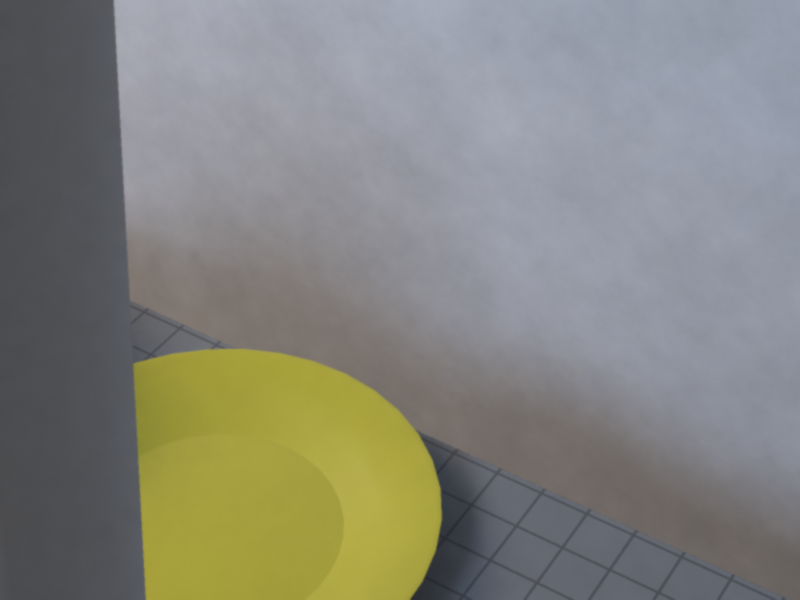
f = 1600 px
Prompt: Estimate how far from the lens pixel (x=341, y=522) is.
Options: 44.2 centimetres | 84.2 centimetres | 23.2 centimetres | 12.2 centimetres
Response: 84.2 centimetres

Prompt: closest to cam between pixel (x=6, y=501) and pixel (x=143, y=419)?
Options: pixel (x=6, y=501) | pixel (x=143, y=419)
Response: pixel (x=6, y=501)

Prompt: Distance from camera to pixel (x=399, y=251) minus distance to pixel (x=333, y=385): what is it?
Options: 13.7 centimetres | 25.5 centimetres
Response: 25.5 centimetres

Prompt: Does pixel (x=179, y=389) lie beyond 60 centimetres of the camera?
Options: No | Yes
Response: Yes

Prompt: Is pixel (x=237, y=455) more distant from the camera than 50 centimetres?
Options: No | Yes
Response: Yes

